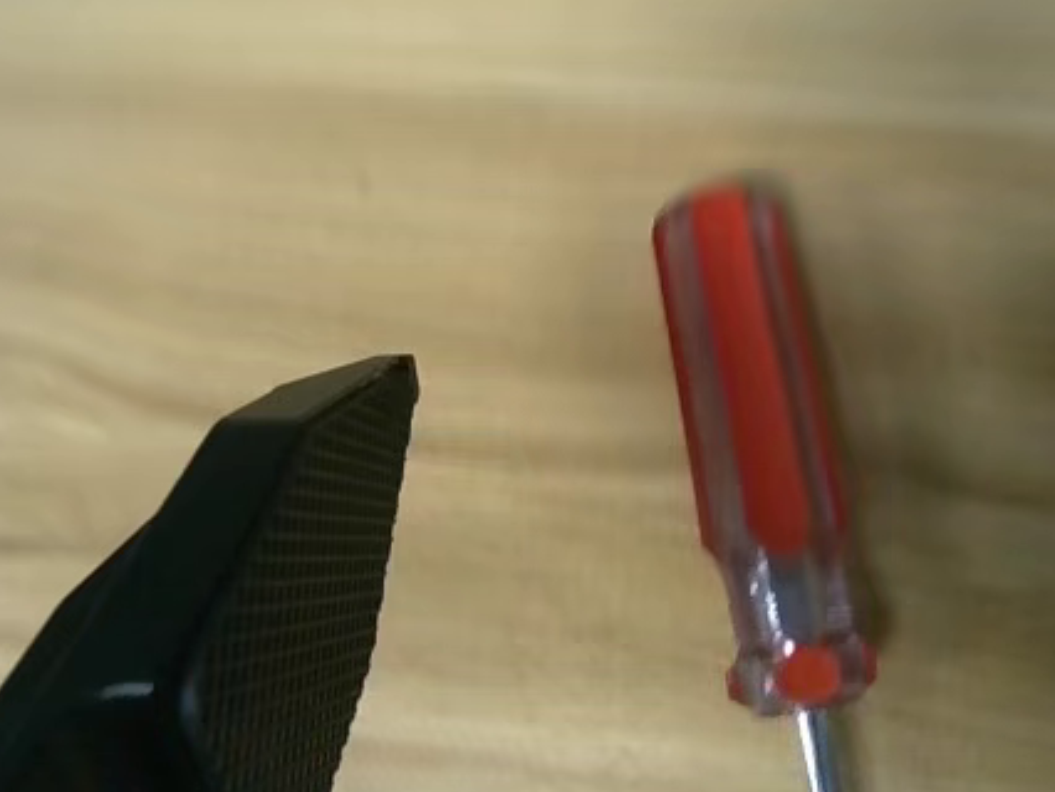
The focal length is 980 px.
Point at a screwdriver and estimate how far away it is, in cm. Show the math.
Position in the image: (759, 473)
Endpoints: (707, 545), (846, 520)
Size in the image = sqrt((846 - 707)**2 + (545 - 520)**2) = 141 px
Physical size ~ 2.2 cm
Distance = focal length * physical size / size in the image = 980 * 2.2 / 141 = 15.3 cm
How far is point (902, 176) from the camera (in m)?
0.185
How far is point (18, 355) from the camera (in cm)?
19.2
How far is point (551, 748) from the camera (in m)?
0.158
